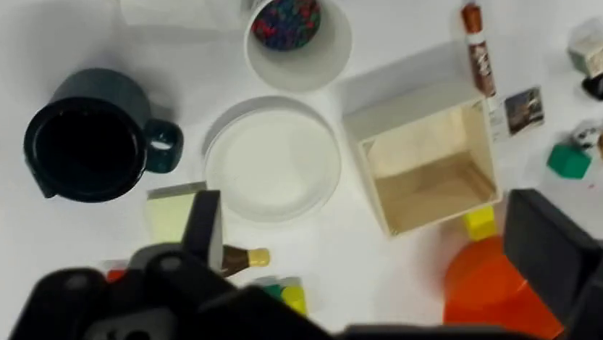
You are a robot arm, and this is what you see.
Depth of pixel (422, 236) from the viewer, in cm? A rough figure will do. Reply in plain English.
The camera is 69 centimeters from pixel (422, 236).
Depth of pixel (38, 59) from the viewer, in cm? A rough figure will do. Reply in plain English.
The camera is 49 centimeters from pixel (38, 59).
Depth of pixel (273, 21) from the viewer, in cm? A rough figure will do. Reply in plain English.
The camera is 49 centimeters from pixel (273, 21).
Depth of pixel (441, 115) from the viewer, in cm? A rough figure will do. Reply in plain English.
The camera is 60 centimeters from pixel (441, 115).
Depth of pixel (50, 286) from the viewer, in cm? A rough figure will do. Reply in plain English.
The camera is 10 centimeters from pixel (50, 286).
